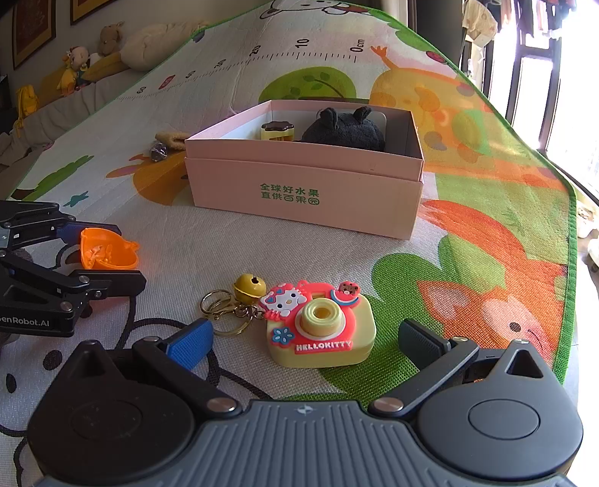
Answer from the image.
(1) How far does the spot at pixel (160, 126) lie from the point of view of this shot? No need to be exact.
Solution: approx. 52 cm
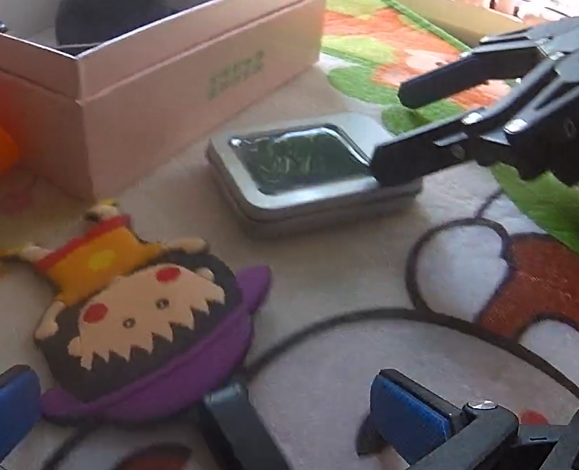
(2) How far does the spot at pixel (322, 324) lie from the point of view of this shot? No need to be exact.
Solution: approx. 18 cm
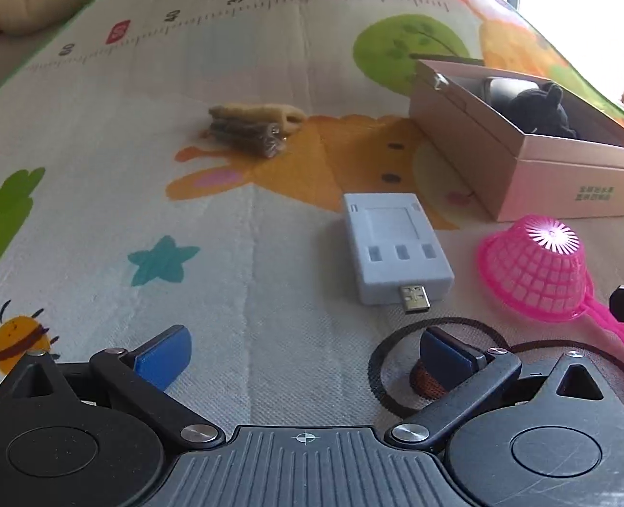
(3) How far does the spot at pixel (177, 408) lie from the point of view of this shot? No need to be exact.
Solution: approx. 7 cm
